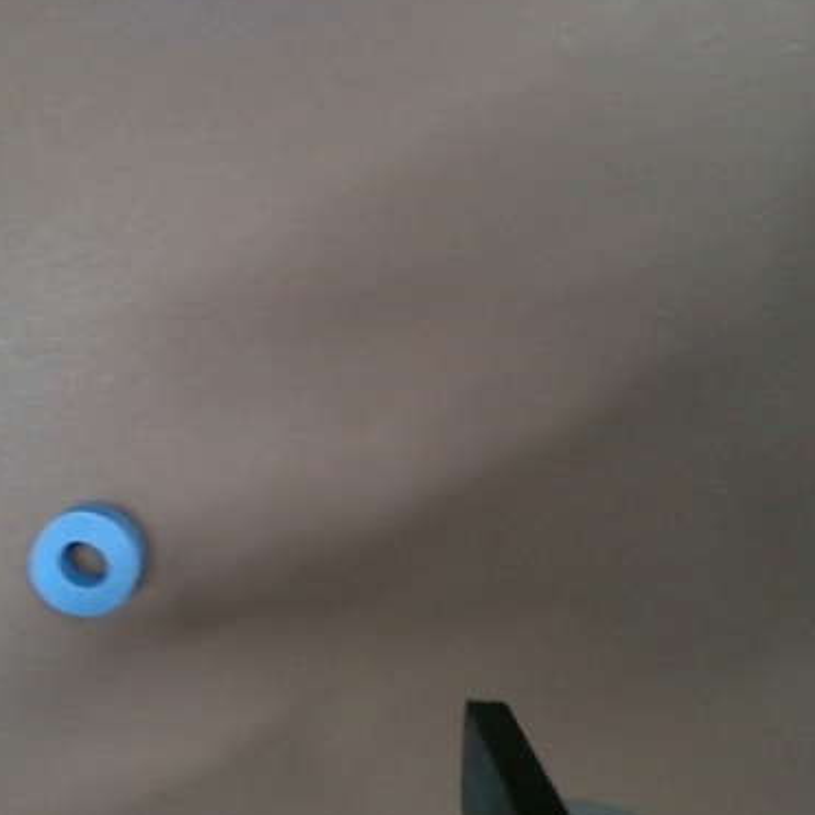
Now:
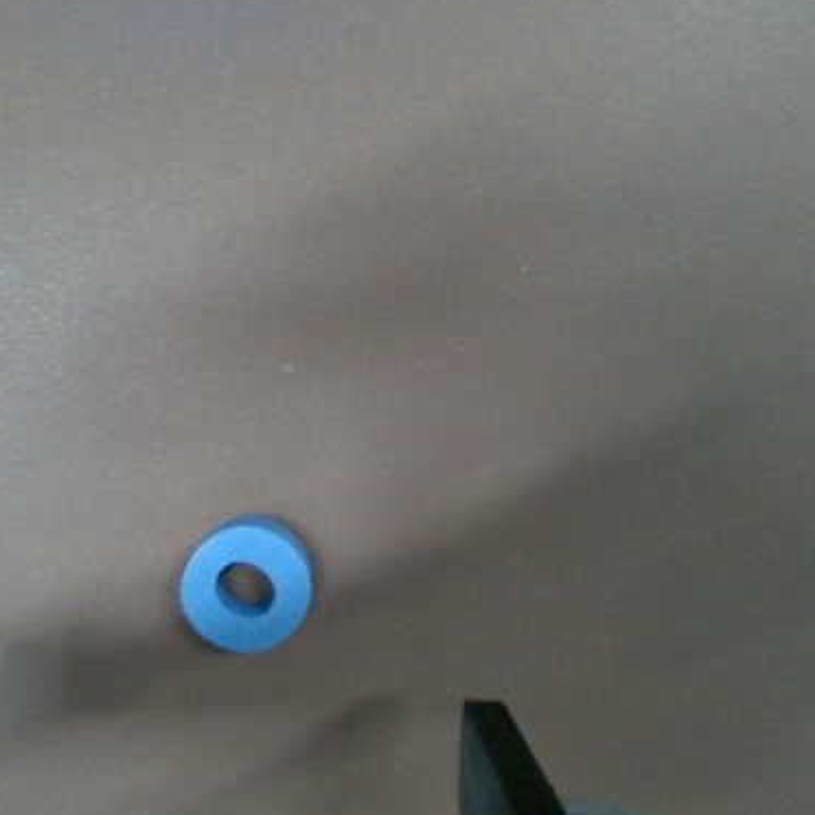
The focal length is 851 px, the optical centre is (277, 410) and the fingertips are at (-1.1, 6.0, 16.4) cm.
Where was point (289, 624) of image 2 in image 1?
[122, 592]
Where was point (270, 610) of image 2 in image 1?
[106, 581]
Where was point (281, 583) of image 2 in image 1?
[112, 558]
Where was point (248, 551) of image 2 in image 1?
[85, 531]
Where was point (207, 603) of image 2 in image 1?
[55, 578]
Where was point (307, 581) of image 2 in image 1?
[132, 554]
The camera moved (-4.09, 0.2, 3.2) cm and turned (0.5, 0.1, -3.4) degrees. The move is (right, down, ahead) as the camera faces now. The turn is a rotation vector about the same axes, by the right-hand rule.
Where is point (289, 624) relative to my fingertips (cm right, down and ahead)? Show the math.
In image 1: (122, 592)
Lens distortion: small
Without the rotation = (122, 592) rotated by (-0.5, -0.1, 3.4) degrees = (109, 590)
Shift in x = 109 − 289 = -180 px
Pixels from centre = 109 − 277 = -168 px
Depth = (focal length × move right − pixels from centre × move ahead) ÷ shift = (851 × (-4.09) − (-168) × 3.2) ÷ (-180) = (-3480.59 − (-537.6)) ÷ (-180) = -2942.99 ÷ (-180) = 16.3 cm
Right of the camera = (x − centre x) × depth ÷ focal length = (289 − 277) × 16.3 ÷ 851 = 0.2 cm
Down from the camera = (y − centre y) × depth ÷ focal length = (624 − 410) × 16.3 ÷ 851 = 4.1 cm
From the fingertips = (right, down, depth) − fingertips = (0.2, 4.1, 16.3) − (-1.1, 6.0, 16.4) = (1.3, -1.9, -0.1) cm
Is that point where the fingertips would close? no
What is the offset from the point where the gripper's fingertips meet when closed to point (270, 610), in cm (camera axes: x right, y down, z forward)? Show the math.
In image 1: (106, 581)
Lens distortion: small
Without the rotation = (106, 581) rotated by (-0.5, -0.1, 3.4) degrees = (94, 578)
Shift in x = 94 − 270 = -176 px
Pixels from centre = 94 − 277 = -183 px
Depth = (focal length × move right − pixels from centre × move ahead) ÷ shift = (851 × (-4.09) − (-183) × 3.2) ÷ (-176) = (-3480.59 − (-585.6)) ÷ (-176) = -2894.99 ÷ (-176) = 16.4 cm
Right of the camera = (x − centre x) × depth ÷ focal length = (270 − 277) × 16.4 ÷ 851 = -0.1 cm
Down from the camera = (y − centre y) × depth ÷ focal length = (610 − 410) × 16.4 ÷ 851 = 3.9 cm
From the fingertips = (right, down, depth) − fingertips = (-0.1, 3.9, 16.4) − (-1.1, 6.0, 16.4) = (1.0, -2.1, 0.0) cm
Is that point where the fingertips would close? no
